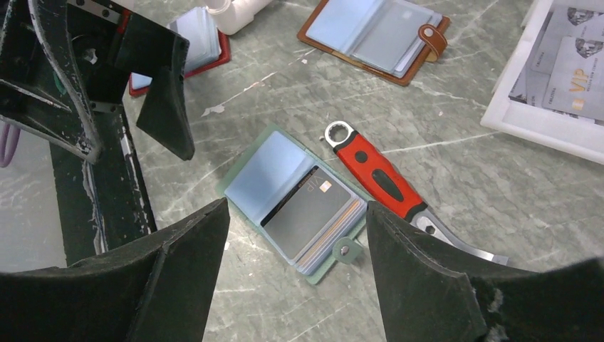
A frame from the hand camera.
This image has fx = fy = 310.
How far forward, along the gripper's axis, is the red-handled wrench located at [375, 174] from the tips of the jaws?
Roughly 11.4cm ahead of the tips.

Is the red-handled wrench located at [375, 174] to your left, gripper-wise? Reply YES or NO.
NO

